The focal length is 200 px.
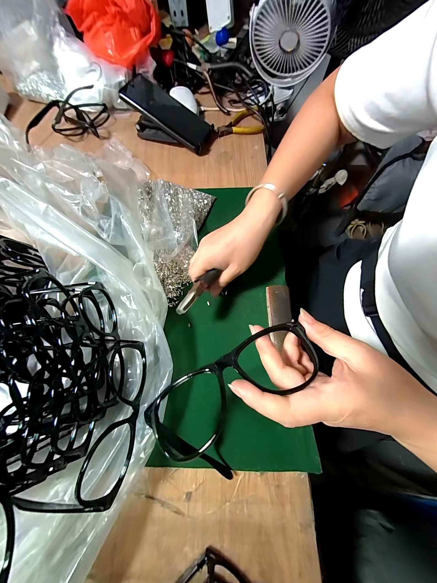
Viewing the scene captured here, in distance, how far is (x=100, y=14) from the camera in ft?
1.299

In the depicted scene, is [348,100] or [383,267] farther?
[383,267]

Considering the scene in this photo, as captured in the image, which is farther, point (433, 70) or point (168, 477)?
point (168, 477)

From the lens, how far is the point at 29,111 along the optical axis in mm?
502

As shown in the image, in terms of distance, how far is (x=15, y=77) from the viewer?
1.664ft

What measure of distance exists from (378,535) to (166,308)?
0.526 meters

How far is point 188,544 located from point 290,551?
0.342 ft

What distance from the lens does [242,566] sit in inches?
7.82

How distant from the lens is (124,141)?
1.355ft

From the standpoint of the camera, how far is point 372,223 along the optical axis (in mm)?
1163

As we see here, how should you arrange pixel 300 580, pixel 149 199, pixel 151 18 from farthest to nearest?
pixel 151 18 > pixel 149 199 > pixel 300 580

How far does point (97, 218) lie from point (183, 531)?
0.377m

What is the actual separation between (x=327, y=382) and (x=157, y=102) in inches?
20.65

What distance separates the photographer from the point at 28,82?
0.446 meters

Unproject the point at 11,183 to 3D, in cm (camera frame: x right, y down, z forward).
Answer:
(-25.7, -13.4, 24.5)

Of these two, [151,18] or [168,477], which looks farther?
[151,18]

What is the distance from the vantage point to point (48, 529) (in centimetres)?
18.3

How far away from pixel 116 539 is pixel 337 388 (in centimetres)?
28.4

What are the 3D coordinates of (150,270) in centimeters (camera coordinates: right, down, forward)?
(-8.8, -2.8, 25.6)

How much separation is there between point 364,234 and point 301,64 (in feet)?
3.379

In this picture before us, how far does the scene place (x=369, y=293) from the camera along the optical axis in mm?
283

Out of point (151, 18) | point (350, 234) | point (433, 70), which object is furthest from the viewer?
point (350, 234)

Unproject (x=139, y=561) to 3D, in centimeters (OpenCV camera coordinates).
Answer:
(-8.2, 27.8, 20.4)
